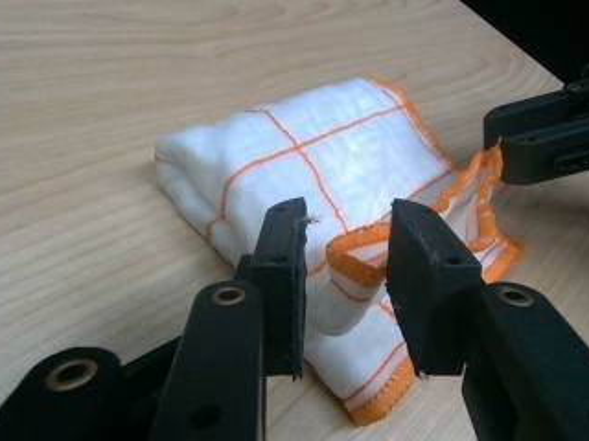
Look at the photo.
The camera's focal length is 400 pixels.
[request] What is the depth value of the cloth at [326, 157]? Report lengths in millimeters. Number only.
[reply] 168
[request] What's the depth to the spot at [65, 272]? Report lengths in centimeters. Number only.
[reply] 13.6
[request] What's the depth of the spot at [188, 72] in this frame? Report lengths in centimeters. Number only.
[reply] 21.8
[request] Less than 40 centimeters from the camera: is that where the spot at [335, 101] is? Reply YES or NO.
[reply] YES
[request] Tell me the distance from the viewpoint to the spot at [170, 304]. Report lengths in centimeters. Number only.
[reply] 14.1
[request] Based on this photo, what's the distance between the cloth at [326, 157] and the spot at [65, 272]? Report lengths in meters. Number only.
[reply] 0.105
